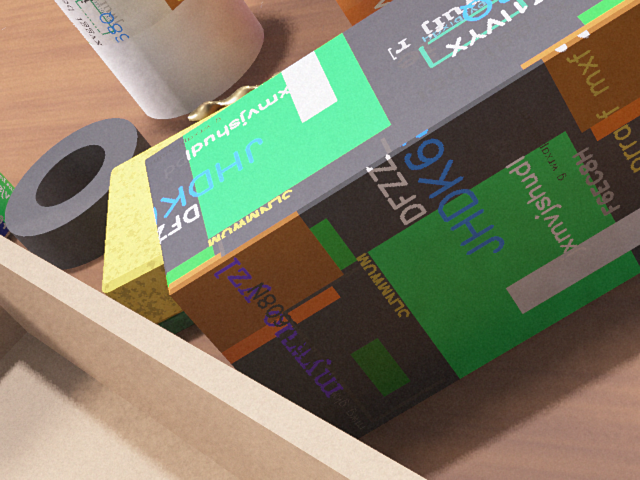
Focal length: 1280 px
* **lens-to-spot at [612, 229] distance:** 31.1 centimetres
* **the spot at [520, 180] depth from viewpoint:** 29.7 centimetres
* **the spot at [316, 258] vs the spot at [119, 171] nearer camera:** the spot at [316, 258]
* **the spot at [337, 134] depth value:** 30.3 centimetres
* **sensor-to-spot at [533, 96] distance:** 28.5 centimetres
